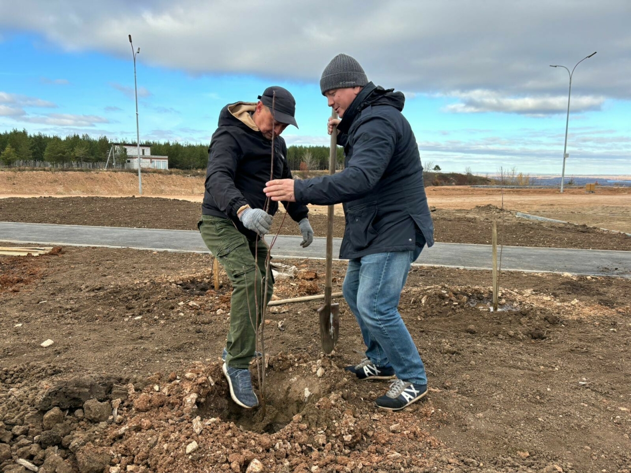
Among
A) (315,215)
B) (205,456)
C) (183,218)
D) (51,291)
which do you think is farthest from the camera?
(315,215)

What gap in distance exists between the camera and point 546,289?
18.9 ft

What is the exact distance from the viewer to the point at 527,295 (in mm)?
5395

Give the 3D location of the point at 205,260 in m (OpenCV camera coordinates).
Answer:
(-1.79, 0.40, 7.29)

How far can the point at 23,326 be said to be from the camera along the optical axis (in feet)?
13.8

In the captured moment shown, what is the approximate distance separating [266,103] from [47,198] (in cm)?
1736

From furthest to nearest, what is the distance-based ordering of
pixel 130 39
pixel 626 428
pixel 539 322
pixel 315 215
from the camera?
pixel 130 39 → pixel 315 215 → pixel 539 322 → pixel 626 428

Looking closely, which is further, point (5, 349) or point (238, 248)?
point (5, 349)

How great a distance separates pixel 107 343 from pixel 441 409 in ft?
9.15

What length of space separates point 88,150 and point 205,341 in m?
64.6

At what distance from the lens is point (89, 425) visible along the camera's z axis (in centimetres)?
246

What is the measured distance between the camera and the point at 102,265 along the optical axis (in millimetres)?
6770

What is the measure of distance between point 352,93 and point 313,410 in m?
1.92

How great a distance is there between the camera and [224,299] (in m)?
5.00

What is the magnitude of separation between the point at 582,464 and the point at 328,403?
135 centimetres

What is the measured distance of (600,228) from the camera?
543 inches

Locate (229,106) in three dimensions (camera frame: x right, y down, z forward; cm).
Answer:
(-57, -87, 300)

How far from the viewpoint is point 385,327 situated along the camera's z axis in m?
2.72

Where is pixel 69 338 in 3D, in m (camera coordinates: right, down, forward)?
(-2.16, 0.90, 3.92)

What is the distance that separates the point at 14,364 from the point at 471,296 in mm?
4526

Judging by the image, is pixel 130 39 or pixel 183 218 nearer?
pixel 183 218

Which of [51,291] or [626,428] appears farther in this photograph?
[51,291]

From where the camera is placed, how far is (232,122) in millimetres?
2932
